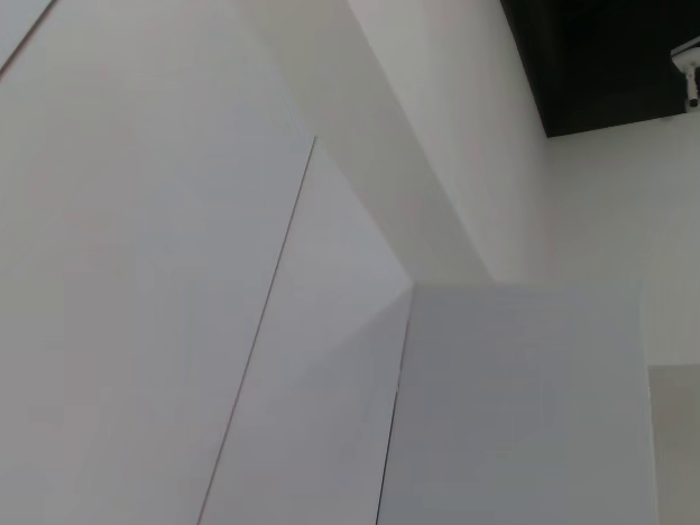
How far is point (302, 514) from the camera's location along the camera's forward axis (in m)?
0.867

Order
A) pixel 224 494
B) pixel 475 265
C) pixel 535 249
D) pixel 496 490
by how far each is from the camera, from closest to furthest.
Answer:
1. pixel 224 494
2. pixel 496 490
3. pixel 475 265
4. pixel 535 249

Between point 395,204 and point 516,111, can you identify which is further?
point 516,111

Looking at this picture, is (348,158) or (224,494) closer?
(224,494)

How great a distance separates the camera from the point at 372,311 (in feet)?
3.674

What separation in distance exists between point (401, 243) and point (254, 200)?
50.9 centimetres

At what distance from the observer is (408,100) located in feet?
4.801

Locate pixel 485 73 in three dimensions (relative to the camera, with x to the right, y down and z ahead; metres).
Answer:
(0.402, -0.563, 2.048)

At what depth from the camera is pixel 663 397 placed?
1.948 meters

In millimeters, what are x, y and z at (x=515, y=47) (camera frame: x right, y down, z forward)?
(594, -774, 2483)

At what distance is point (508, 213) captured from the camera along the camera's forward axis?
2067 millimetres

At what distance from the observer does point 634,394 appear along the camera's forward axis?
3.378ft

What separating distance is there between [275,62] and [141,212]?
38.1 cm

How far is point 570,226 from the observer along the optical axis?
8.053ft

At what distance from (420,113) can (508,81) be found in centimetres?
92.7

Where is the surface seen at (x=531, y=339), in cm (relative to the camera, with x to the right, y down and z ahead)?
(30.1, 12.8, 114.1)

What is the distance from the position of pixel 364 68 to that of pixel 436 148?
14.21 inches

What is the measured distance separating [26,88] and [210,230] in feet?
0.815

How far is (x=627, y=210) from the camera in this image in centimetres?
239.0

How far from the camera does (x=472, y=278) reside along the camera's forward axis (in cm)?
169.4

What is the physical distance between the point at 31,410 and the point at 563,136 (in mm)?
2538

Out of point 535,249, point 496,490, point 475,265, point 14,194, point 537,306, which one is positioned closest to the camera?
point 14,194
